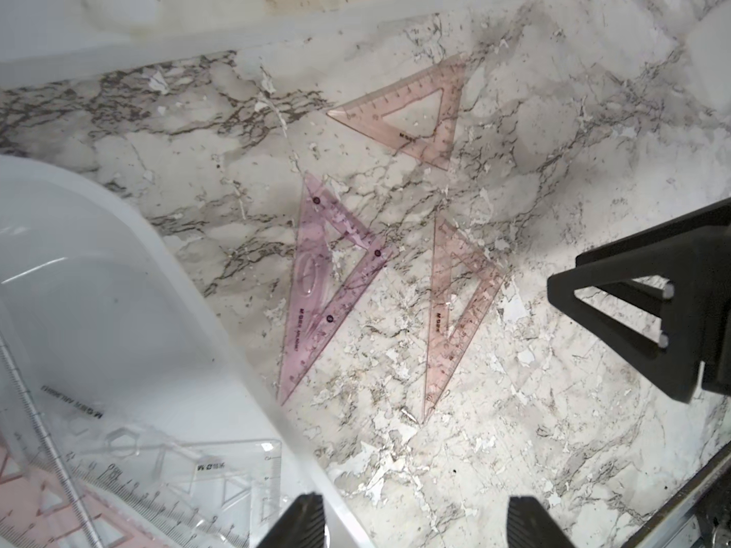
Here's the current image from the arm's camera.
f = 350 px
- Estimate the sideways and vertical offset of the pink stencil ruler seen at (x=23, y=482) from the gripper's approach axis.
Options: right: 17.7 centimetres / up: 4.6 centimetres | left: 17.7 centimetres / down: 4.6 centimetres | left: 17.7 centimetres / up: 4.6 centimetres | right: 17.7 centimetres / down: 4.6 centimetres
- left: 17.7 centimetres / down: 4.6 centimetres
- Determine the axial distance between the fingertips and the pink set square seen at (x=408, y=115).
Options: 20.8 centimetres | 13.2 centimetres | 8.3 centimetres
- 20.8 centimetres
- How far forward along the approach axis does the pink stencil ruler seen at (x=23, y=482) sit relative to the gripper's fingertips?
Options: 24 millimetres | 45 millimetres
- 45 millimetres
